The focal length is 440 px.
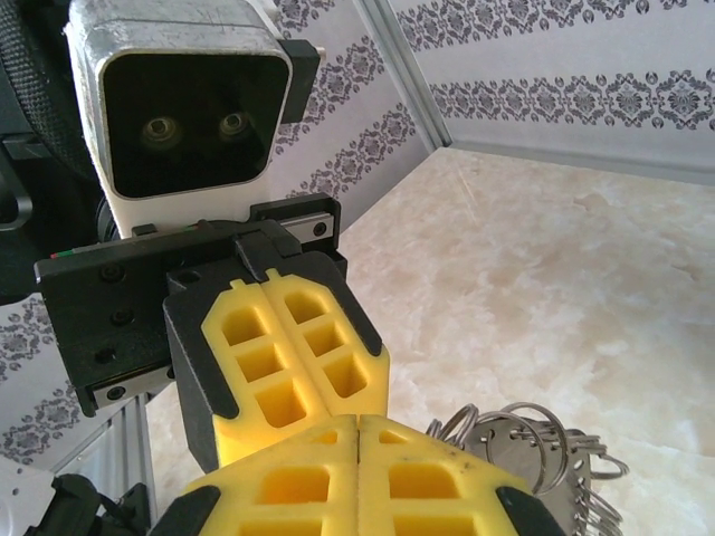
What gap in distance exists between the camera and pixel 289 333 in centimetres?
11.8

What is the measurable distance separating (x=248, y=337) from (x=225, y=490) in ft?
0.196

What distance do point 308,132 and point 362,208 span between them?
180mm

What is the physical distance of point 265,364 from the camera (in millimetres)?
114

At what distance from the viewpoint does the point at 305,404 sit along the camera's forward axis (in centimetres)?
10.7

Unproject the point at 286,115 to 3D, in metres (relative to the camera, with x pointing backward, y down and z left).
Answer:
(-0.128, -0.046, 0.021)

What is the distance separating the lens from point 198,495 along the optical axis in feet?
0.202

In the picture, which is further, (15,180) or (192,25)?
(15,180)

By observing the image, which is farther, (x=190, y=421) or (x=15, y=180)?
(x=15, y=180)

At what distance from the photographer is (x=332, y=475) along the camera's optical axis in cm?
6.8

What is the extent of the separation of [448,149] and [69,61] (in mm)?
735

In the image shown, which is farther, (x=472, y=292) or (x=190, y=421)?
(x=472, y=292)

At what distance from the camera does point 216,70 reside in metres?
0.093

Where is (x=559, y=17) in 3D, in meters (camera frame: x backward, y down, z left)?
(-0.511, -0.301, -0.237)

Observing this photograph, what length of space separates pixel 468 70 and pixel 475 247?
0.309 m

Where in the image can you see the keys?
[530, 447]

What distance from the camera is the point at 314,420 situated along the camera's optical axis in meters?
0.104

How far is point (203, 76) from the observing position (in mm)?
92
